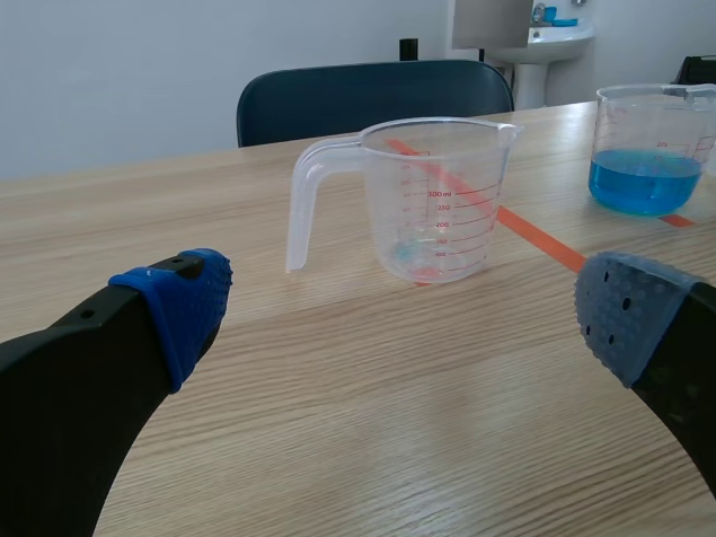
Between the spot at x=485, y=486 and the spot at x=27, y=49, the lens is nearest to the spot at x=485, y=486.
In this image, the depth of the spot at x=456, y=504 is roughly 0.16 meters.
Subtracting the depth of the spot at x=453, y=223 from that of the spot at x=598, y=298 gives -0.15 meters.
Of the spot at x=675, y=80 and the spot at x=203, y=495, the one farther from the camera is the spot at x=675, y=80.
